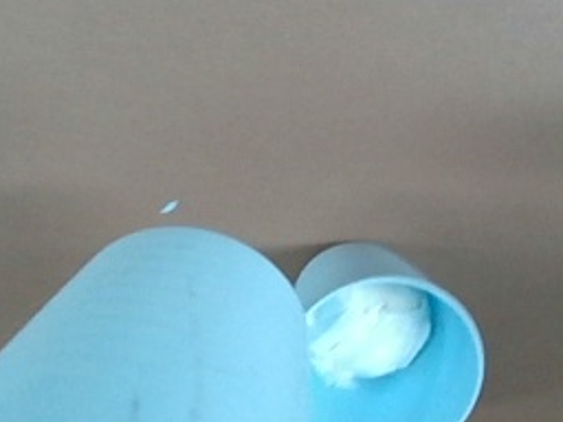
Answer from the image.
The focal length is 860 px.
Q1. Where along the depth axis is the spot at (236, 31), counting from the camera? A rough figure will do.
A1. About 36 cm.

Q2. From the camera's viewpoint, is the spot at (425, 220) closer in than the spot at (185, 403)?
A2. Nope.

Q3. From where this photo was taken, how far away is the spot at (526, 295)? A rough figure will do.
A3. About 39 cm.

